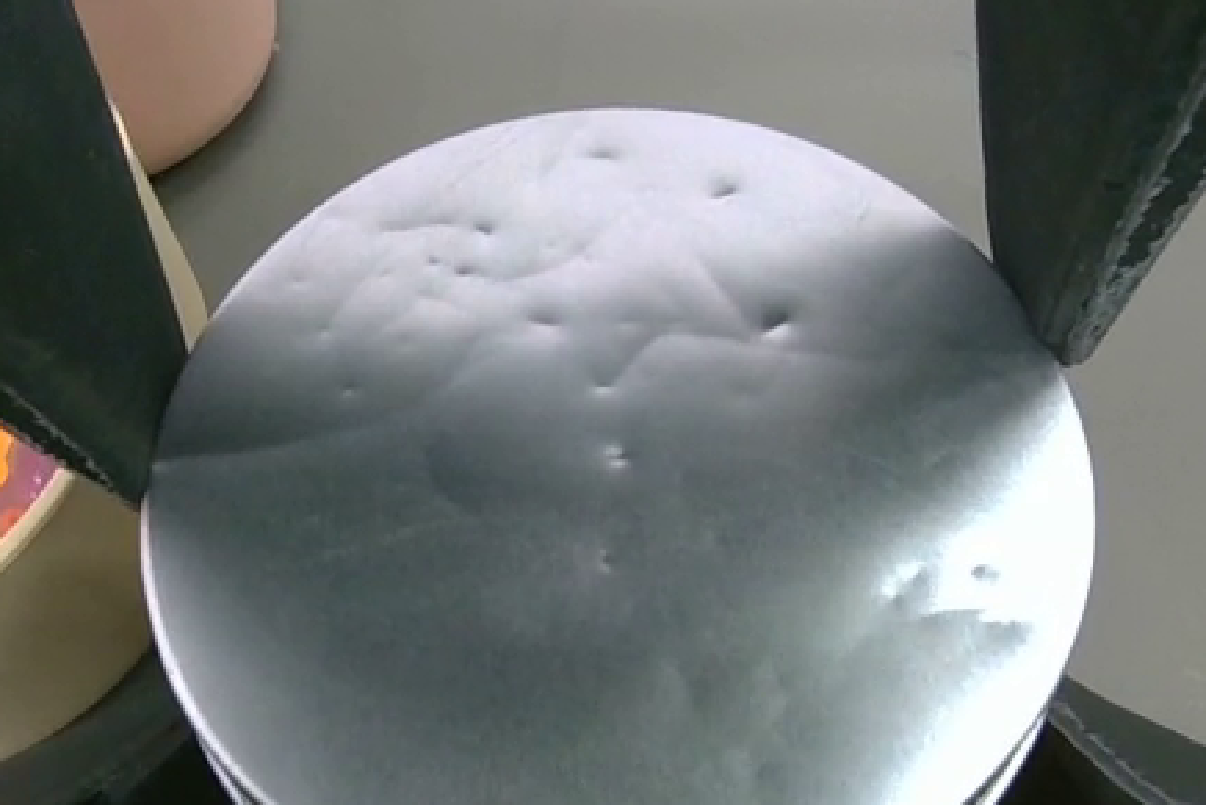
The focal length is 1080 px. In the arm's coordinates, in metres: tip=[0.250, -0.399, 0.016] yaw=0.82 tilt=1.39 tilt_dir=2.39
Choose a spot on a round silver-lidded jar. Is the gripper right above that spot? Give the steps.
Round silver-lidded jar: pixel (620, 496)
Where the gripper would land: (626, 638)
Gap right in the image: about 0.003 m
Gap up in the image: about -0.015 m, after correcting for the viewing angle (in raw pixels, the point is above the landing spot)
Image right, in the arm's axes = (cos(yaw), sin(yaw)) = (cos(0.82), sin(0.82)) = (0.682, 0.731)
Image up, in the arm's axes = (-sin(yaw), cos(yaw)) = (-0.731, 0.682)
Move = gap right * image right + gap up * image up = 0.003 * (0.682, 0.731) + (-0.015) * (-0.731, 0.682) = (0.013, -0.008) m
Target = tip + move = (0.250, -0.399) + (0.013, -0.008) = (0.263, -0.407) m
Distance to move = sqrt(0.013^2 + (-0.008)^2) = 0.015 m
Lined up (within 0.02 m)? 0.015 < 0.02, so yes
